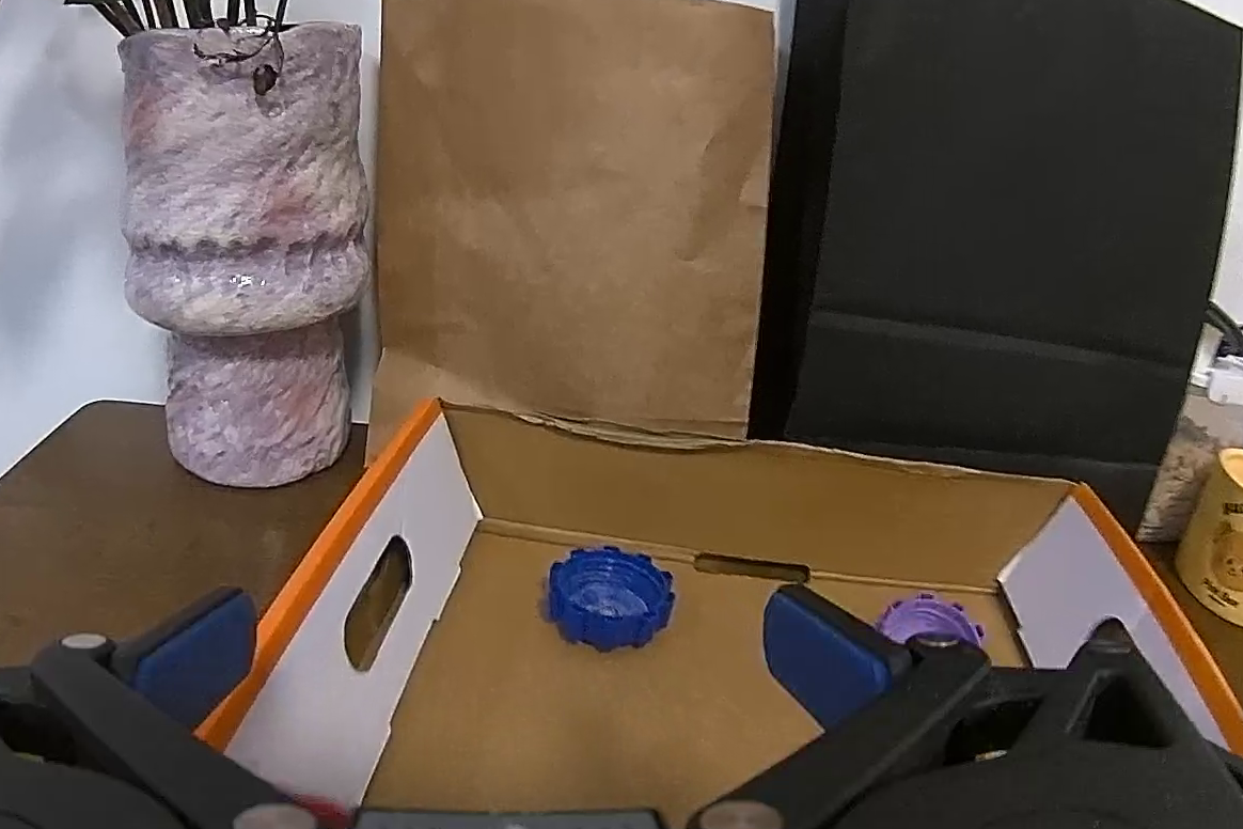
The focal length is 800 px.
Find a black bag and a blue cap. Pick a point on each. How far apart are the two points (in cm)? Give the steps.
Black bag: pixel (1005, 157), depth ≈ 31.6 cm
Blue cap: pixel (608, 600), depth ≈ 32.4 cm
Difference in the image plane ≈ 27.9 cm
Depth difference = 32.4 - 31.6 = 0.8 cm
Straight-line distance = √(difference in the image plane² + depth difference²) = √(27.9² + 0.8²) = 27.9 cm
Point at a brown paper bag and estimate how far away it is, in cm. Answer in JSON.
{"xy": [571, 147], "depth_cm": 38.4}
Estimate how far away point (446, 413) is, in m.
0.377
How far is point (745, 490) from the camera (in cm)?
36.4
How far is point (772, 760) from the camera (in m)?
0.269
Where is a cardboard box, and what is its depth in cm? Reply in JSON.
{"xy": [471, 707], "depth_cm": 29.0}
